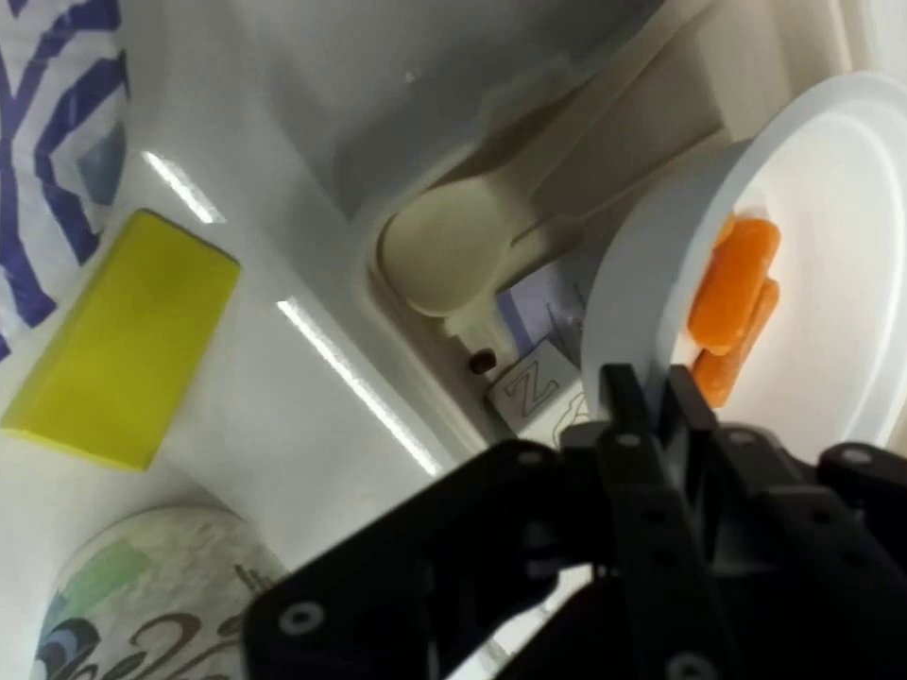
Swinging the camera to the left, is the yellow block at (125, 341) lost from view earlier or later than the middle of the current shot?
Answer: Later.
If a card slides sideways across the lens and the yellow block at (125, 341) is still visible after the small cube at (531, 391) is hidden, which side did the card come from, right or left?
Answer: Right.
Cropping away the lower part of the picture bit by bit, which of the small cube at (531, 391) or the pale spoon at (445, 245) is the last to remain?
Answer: The pale spoon.
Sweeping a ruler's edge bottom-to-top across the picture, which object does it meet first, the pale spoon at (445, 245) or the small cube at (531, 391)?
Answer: The small cube.
